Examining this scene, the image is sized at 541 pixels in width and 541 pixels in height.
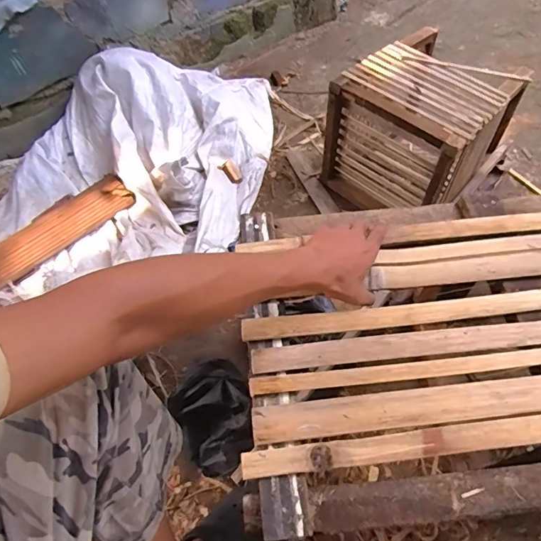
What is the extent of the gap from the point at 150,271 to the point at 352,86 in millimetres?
730

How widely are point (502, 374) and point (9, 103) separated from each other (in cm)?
130.6

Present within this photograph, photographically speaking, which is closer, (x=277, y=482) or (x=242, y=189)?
(x=277, y=482)

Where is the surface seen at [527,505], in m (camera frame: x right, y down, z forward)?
(0.264, 0.241, 0.455)

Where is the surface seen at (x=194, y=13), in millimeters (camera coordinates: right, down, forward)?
(-239, -803, 1342)

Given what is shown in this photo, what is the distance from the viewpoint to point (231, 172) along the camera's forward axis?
1.148 m

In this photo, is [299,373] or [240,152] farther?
[240,152]

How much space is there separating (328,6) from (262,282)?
4.933 ft

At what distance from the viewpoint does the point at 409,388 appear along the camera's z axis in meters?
0.500

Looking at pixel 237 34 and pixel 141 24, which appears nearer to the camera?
pixel 141 24

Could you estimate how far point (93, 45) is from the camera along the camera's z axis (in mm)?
1197

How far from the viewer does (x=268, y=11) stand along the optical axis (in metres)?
1.460

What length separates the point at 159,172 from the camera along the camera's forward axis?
108.2 centimetres

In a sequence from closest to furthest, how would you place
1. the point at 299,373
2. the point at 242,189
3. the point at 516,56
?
1. the point at 299,373
2. the point at 242,189
3. the point at 516,56

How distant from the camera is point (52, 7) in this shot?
1086 millimetres

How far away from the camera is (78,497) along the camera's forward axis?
1.502ft

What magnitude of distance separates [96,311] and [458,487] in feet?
1.345

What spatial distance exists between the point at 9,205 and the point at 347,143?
0.883m

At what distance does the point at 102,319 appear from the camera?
0.314m

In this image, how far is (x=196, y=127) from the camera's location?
3.922ft

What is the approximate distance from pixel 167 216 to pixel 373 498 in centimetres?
76.0

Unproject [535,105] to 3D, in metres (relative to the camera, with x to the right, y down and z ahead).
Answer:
(0.778, -0.485, 1.272)

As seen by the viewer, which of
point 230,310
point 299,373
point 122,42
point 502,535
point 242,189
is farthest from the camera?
point 122,42
